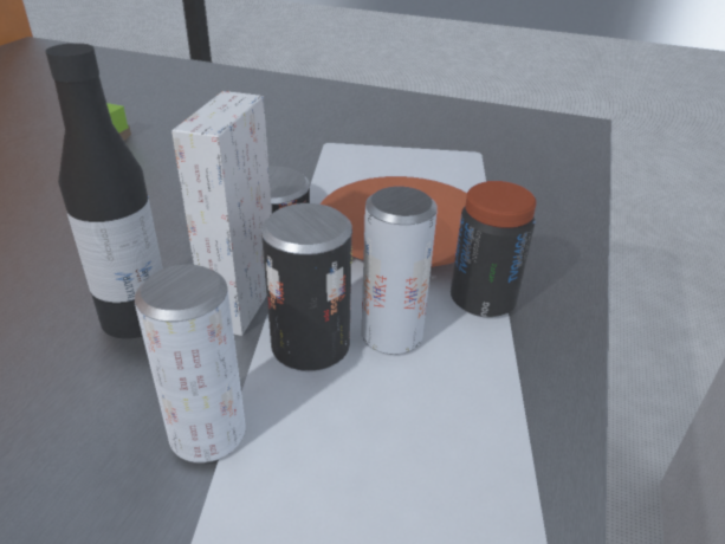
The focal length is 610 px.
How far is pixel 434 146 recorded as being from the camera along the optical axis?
85.6 cm

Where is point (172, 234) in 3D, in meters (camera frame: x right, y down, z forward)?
(-0.203, -0.040, 0.653)

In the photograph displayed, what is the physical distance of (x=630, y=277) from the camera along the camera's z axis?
6.559ft

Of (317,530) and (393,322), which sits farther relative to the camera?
(393,322)

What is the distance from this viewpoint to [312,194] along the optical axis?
0.731 m

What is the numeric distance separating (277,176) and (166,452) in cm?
35.4

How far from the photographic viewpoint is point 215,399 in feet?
1.264

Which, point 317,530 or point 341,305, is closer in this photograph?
point 317,530

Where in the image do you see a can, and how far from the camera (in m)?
(396, 267), 0.453 m

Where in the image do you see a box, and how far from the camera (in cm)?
[227, 195], 44.9 cm

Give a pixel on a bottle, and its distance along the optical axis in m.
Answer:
(102,193), 0.440 m

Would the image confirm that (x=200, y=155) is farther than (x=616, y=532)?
No

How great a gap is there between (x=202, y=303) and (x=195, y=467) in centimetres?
13.7

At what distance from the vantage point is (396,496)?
40.2 centimetres

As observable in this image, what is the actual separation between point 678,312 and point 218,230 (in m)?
1.762

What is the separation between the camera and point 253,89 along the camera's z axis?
1021 millimetres

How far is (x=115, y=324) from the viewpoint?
0.511 m

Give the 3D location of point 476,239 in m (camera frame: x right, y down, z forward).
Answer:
(0.094, -0.027, 0.507)

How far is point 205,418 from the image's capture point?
1.279 feet

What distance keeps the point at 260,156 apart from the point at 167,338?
0.203 metres
